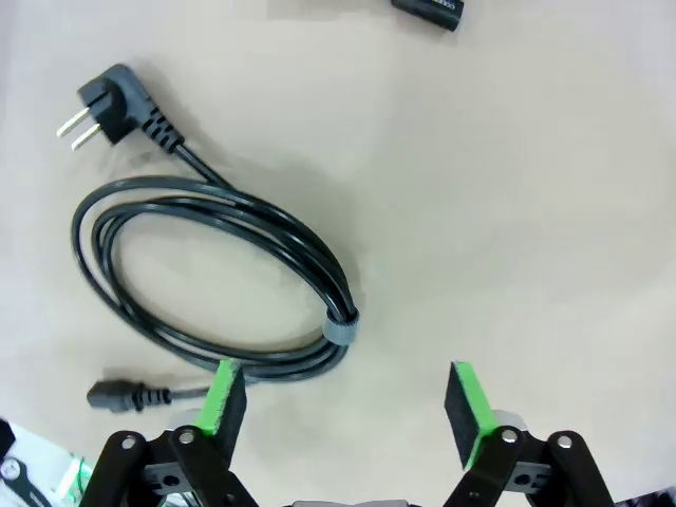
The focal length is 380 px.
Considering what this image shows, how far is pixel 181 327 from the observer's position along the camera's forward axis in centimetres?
21.4

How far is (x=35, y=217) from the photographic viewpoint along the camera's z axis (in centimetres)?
19.5

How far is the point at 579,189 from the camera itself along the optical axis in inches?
6.66

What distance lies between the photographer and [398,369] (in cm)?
21.5

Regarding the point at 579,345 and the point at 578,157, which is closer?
the point at 578,157

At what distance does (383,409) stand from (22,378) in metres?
0.327

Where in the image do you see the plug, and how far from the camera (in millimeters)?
(105, 105), 142 millimeters

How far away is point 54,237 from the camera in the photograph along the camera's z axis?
0.653 feet

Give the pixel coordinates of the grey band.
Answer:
(340,329)

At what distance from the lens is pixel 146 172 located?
0.181 m

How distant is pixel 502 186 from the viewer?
173 mm

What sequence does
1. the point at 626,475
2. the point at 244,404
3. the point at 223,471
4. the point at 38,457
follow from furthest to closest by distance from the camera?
the point at 38,457, the point at 626,475, the point at 244,404, the point at 223,471

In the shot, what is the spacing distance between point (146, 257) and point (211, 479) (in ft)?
0.494

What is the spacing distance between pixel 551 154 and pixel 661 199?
86mm

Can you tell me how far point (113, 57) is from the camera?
15.7cm

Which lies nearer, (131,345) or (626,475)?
(131,345)

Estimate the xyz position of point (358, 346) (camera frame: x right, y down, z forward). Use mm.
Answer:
(10, 48, 211)

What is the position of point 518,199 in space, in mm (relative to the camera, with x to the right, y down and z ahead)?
(88, -31, 174)

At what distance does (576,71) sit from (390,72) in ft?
0.313
